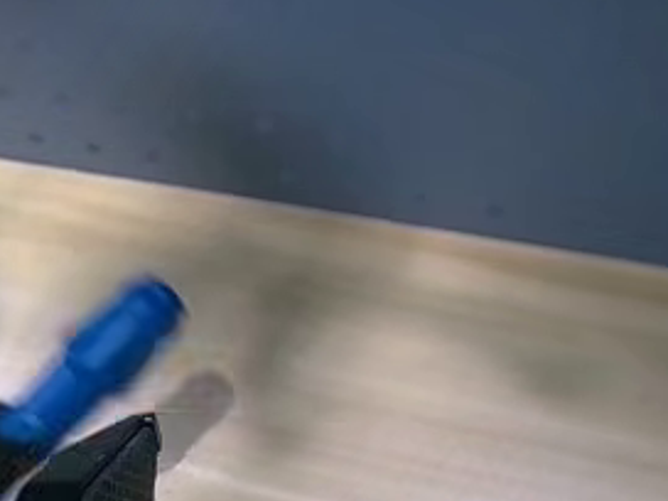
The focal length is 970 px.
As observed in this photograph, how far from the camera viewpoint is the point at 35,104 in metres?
0.328

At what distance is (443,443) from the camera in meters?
0.302

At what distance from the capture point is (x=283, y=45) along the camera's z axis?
0.876 feet

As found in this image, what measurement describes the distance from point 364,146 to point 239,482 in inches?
4.42

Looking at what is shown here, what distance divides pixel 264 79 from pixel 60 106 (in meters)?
0.081

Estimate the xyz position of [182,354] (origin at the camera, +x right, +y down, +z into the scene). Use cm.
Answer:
(-5.2, 3.7, 33.6)

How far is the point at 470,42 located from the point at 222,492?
15.6 cm

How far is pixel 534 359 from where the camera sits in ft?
1.022

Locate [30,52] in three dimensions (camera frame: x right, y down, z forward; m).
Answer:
(-0.091, -0.058, 0.305)

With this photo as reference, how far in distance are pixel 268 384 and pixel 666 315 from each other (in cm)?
13.2

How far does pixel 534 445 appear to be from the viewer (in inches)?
11.67

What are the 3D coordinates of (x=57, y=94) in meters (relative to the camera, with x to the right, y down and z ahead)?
(-0.087, -0.048, 0.319)

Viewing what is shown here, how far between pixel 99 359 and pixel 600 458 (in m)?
0.151

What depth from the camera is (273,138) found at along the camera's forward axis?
11.98 inches

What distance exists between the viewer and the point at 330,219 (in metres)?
0.349

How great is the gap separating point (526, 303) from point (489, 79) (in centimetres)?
9.0

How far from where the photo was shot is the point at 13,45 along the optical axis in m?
0.305

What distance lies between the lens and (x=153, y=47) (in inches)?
11.21
